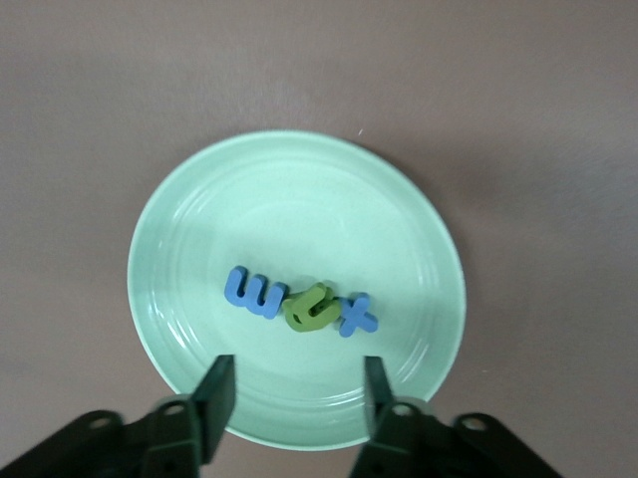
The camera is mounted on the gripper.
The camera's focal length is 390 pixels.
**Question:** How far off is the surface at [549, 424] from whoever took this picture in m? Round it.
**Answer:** 0.25 m.

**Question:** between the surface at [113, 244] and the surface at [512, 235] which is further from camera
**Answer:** The surface at [113, 244].

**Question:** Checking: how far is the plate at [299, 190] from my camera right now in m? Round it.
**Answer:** 0.23 m.

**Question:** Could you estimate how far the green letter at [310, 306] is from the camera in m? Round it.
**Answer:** 0.23 m.

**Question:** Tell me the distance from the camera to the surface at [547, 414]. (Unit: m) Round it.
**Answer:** 0.25 m.

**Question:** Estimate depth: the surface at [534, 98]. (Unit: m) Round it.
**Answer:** 0.20 m.

